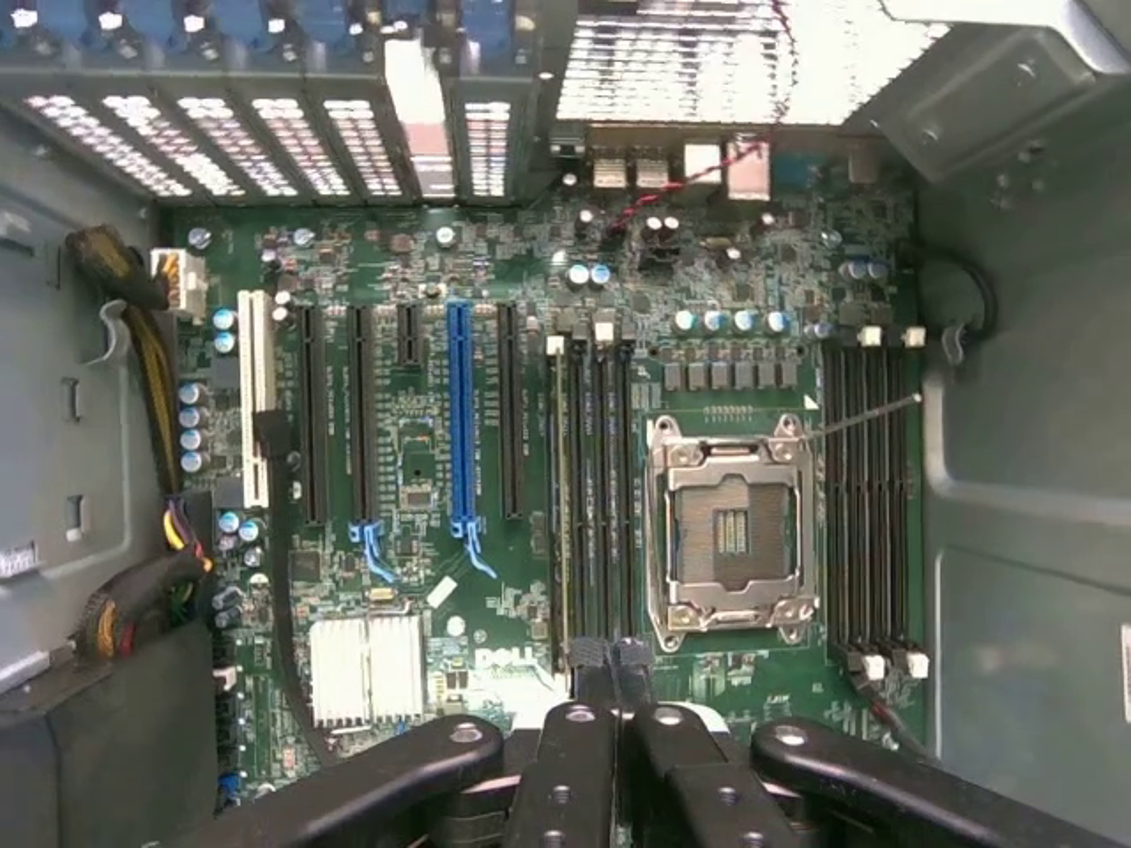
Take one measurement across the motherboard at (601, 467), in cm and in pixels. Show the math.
Physical size ≈ 30.6 cm
Opposite edges: (215, 503), (917, 439)
Size in the image = √((917 - 215)² + (503 - 439)²) = 705 px
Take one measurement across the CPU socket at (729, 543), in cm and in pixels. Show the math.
Physical size ≈ 8.3 cm
Opposite edges: (726, 437), (732, 627)
Size in the image = √((732 - 726)² + (627 - 437)²) = 190 px
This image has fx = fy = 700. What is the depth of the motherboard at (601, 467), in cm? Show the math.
Distance from the camera = focal length × physical size / size in the image = 700 × 30.6 / 705 = 30.4 cm
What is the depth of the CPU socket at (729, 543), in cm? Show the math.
Distance from the camera = focal length × physical size / size in the image = 700 × 8.3 / 190 = 30.6 cm
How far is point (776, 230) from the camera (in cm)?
30.9
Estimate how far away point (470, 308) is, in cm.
29.1
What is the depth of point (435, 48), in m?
0.186
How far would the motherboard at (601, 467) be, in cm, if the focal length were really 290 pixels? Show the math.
Distance from the camera = focal length × physical size / size in the image = 290 × 30.6 / 705 = 12.6 cm
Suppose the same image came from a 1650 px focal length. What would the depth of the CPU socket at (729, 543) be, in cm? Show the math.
Distance from the camera = focal length × physical size / size in the image = 1650 × 8.3 / 190 = 72.1 cm
